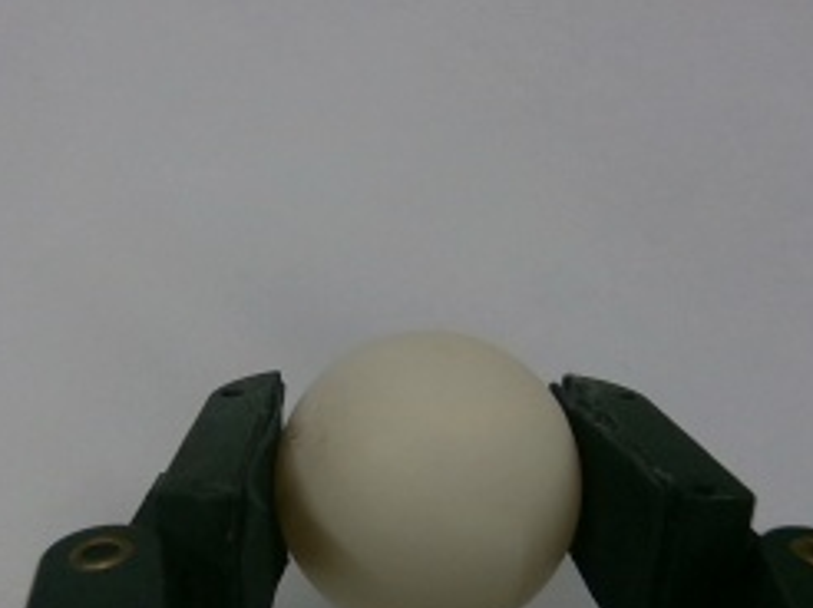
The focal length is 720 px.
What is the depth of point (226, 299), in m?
0.164
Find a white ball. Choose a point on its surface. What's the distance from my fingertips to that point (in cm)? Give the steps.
Where the fingertips would meet: at (419, 430), depth ≈ 11.2 cm
White ball: at (427, 484), depth ≈ 7.7 cm
Ahead = object depth - fingertip depth = 7.7 - 11.2 = -3.5 cm
Right of the fingertips ≈ -0.2 cm
Down from the fingertips ≈ 0.4 cm
Total distance = sqrt(ahead^2 + right^2 + down^2) = sqrt((-3.5)^2 + (-0.2)^2 + 0.4^2) = 3.5 cm
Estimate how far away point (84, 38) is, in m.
0.206
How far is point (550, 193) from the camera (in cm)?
18.7
